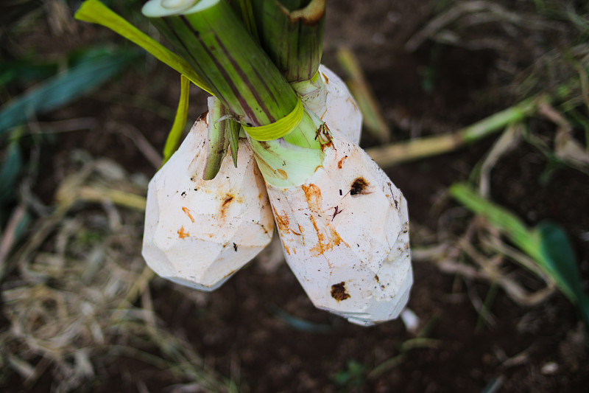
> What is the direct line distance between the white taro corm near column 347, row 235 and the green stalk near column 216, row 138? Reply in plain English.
The distance is about 4.4 inches.
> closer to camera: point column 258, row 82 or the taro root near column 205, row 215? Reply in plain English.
Point column 258, row 82.
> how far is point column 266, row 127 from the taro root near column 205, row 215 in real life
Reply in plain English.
Somewhere around 3.2 inches.
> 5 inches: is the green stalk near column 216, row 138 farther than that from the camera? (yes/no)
Yes
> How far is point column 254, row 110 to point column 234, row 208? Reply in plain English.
I get 3.1 inches.
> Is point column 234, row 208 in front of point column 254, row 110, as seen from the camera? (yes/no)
No
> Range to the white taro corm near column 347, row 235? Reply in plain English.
12.8 inches from the camera.
